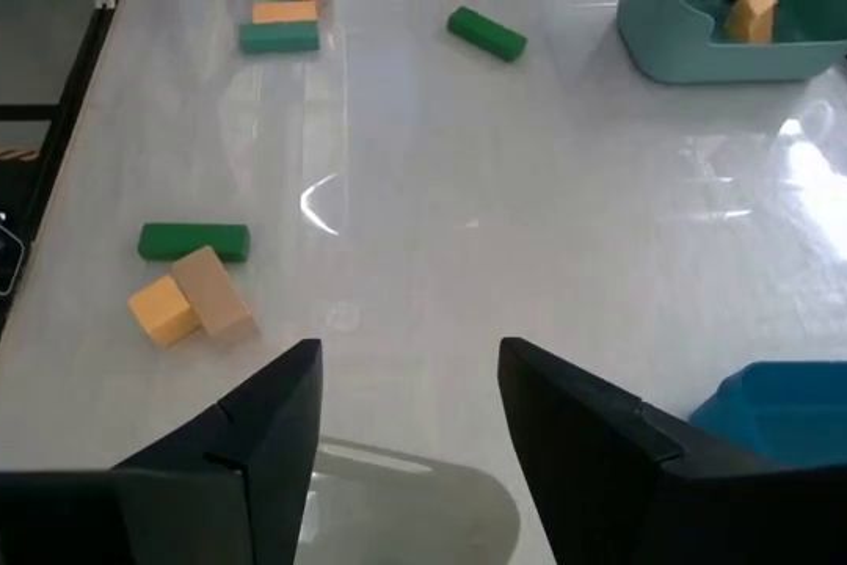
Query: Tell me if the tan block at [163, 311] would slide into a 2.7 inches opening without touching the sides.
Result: Yes.
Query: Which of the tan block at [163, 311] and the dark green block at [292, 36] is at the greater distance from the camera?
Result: dark green block
